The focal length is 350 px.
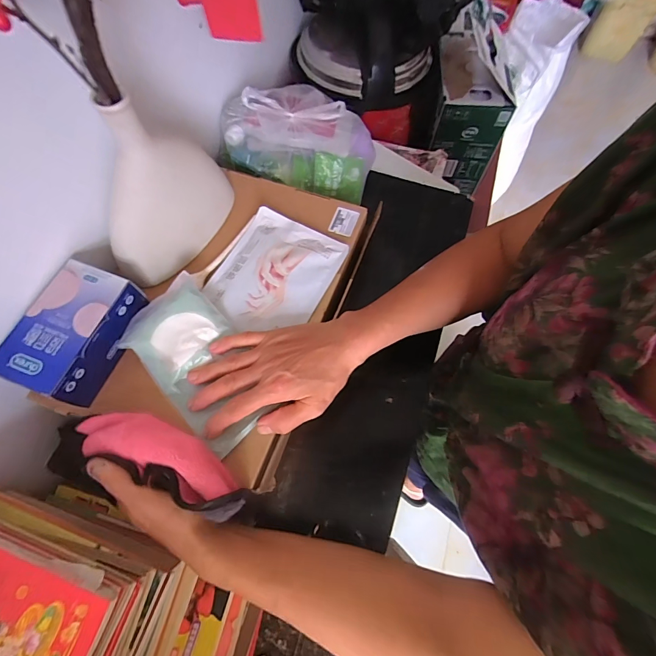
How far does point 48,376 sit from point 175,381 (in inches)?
4.11

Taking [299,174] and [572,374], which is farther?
[299,174]

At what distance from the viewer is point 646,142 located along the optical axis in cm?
22.1

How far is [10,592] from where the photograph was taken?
0.249 meters

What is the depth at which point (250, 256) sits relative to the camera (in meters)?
0.423

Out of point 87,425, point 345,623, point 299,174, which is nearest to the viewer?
point 345,623

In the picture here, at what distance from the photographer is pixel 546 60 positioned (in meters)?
1.045

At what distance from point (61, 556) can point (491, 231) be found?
1.591 feet

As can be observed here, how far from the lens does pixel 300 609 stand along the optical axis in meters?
0.274

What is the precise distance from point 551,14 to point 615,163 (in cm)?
134.5

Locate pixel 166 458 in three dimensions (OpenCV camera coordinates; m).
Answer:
(-0.139, 0.113, 0.305)

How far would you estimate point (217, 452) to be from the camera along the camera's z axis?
0.339 m

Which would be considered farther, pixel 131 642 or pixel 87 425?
pixel 87 425

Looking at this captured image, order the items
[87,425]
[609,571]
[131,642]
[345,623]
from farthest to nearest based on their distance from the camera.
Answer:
1. [87,425]
2. [131,642]
3. [345,623]
4. [609,571]

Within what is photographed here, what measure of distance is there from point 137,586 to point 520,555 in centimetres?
29.9

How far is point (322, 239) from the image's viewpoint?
43.4cm

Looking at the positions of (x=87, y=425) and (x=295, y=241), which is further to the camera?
(x=295, y=241)

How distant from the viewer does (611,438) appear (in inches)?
7.63

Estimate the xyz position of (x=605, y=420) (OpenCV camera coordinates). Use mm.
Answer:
(153, 51, 196)

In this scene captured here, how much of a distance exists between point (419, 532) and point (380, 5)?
1.475 metres

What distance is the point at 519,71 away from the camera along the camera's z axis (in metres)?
1.099

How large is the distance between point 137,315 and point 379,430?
304mm

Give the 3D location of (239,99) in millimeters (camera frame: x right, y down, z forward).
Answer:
(-125, -323, 502)
